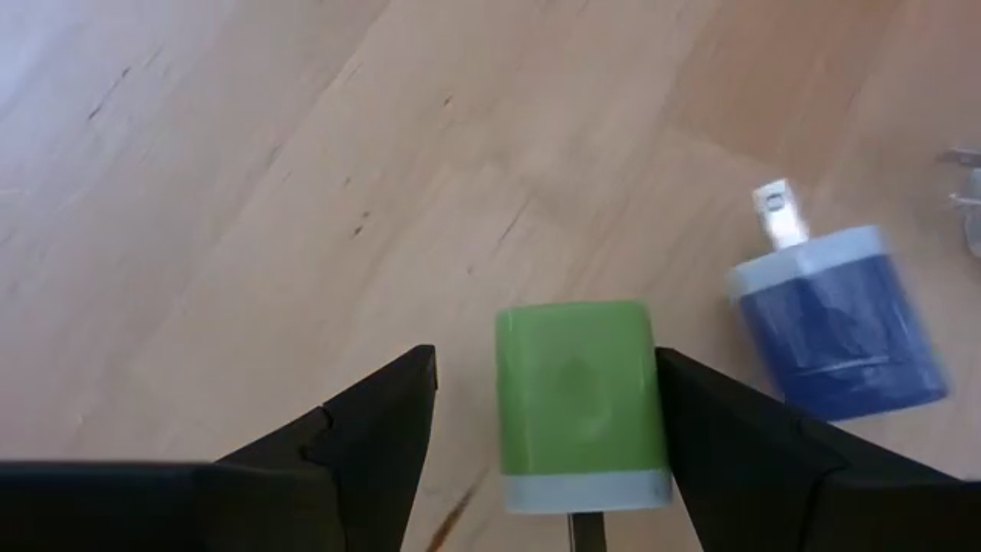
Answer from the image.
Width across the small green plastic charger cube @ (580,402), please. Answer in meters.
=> 0.03 m
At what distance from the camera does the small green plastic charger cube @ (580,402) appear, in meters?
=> 0.09 m
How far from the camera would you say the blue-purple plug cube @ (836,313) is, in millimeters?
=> 97 mm
